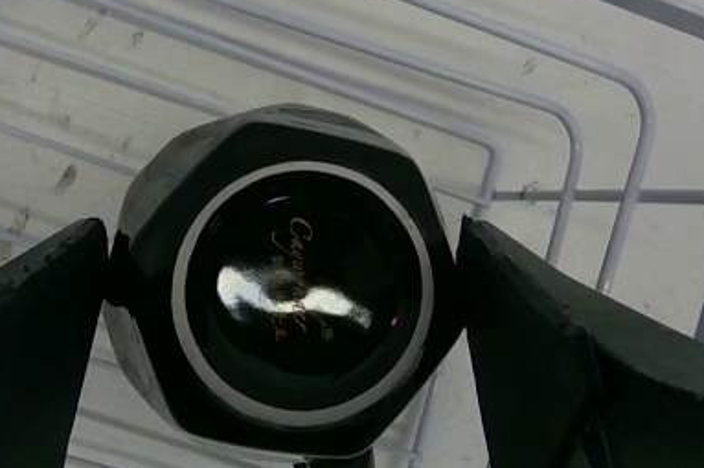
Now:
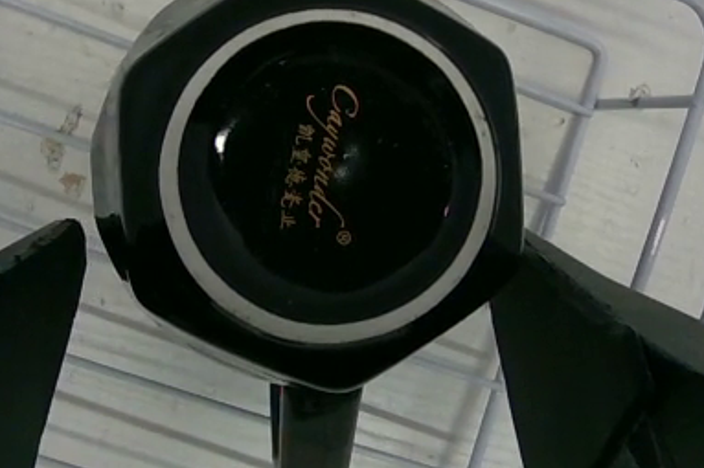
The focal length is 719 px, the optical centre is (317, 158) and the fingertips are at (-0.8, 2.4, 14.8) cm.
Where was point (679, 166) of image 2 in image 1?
[556, 250]
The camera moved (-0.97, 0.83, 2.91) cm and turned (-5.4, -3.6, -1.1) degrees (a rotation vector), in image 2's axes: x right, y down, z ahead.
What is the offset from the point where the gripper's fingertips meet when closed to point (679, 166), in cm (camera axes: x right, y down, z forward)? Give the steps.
Same point in image 1: (556, 250)
Lens distortion: small
Corrected for the turn = (556, 250) rotated by (5.4, 3.6, 1.1) degrees = (604, 188)
Parallax in x = 604 - 679 = -75 px
Pixels from centre = 604 - 317 = 287 px
Depth = (focal length · move right - pixels from centre · move ahead) / parallax = (719 · (-0.97) - 287 · 2.91) / (-75) = (-697.43 - 835.17) / (-75) = -1532.6 / (-75) = 20.4 cm
Right of the camera = (x - centre x) · depth / focal length = (679 - 317) · 20.4 / 719 = 10.3 cm
Down from the camera = (y - centre y) · depth / focal length = (166 - 158) · 20.4 / 719 = 0.2 cm
From the fingertips = (right, down, depth) - fingertips = (10.3, 0.2, 20.4) - (-0.8, 2.4, 14.8) = (11.1, -2.2, 5.6) cm
Between the fingers? no
